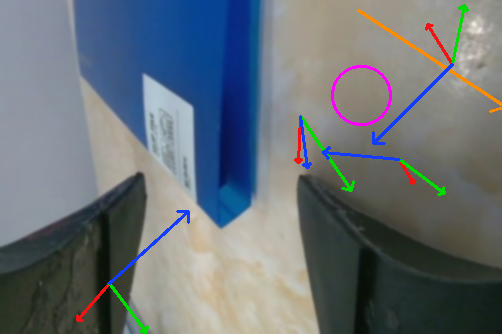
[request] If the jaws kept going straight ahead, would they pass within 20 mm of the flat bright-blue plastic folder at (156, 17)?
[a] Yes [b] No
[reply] b
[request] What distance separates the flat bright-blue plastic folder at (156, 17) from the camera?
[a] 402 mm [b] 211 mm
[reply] b
